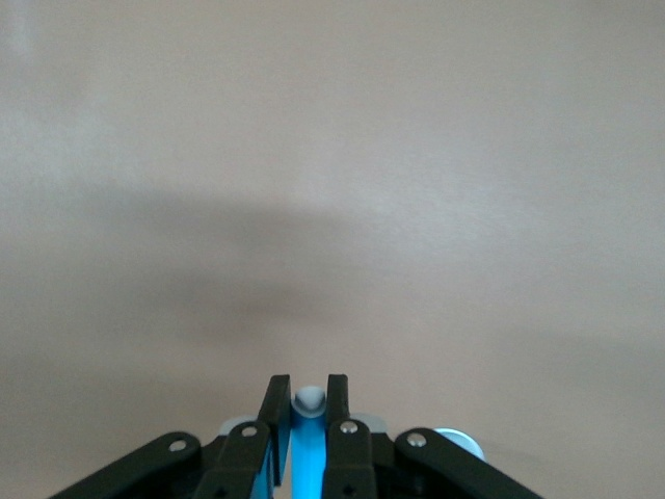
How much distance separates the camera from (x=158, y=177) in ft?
1.283

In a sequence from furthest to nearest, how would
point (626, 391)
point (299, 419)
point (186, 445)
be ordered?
point (626, 391), point (299, 419), point (186, 445)

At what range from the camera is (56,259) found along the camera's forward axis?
0.401m

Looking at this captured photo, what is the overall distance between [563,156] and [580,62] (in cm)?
8.6

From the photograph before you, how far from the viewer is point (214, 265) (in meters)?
0.396

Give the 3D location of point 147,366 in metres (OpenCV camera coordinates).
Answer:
(-0.191, 0.117, 0.407)

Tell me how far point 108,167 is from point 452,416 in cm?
42.0

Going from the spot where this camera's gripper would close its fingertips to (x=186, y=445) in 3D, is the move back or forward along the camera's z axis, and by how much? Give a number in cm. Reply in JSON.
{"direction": "back", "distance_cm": 5.5}

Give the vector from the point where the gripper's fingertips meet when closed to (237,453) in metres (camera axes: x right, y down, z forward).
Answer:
(-0.015, -0.006, -0.058)

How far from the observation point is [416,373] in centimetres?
39.8

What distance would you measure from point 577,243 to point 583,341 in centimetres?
9.7

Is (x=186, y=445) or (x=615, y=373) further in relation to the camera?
(x=615, y=373)

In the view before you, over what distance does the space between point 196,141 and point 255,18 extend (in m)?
0.128

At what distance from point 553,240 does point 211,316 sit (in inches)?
13.45

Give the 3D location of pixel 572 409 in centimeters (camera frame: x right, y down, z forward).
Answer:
(23.6, 15.7, 39.6)

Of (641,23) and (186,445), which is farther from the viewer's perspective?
(641,23)

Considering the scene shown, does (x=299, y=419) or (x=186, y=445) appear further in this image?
(x=299, y=419)

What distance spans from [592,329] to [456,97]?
260 mm

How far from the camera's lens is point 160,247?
0.396 meters

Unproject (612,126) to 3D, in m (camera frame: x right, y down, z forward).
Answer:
(0.260, -0.117, 0.373)

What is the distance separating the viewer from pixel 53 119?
1.278 ft

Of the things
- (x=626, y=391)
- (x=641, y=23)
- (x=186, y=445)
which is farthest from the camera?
(x=626, y=391)

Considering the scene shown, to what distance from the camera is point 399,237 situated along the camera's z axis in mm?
388

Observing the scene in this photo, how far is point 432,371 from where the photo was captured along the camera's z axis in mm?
398

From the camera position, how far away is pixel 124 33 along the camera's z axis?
381 mm

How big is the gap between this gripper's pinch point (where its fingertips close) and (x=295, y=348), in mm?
241

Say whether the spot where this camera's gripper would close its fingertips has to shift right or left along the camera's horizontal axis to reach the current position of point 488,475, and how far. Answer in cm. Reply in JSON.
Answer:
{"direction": "right", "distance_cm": 4.7}
